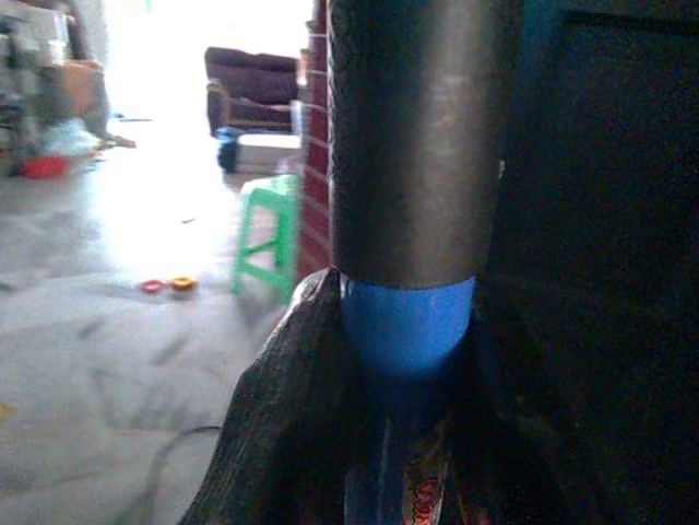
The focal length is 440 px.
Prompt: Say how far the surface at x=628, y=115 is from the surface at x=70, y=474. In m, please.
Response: ~1.16 m

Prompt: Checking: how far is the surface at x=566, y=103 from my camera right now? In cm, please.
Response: ~56 cm

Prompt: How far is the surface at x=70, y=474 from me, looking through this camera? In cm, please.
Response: ~91 cm

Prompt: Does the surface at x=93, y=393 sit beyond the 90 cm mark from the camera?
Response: yes

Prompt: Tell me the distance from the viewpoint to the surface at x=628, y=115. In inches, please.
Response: ~22 in

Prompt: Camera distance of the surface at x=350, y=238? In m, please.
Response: ~0.06 m

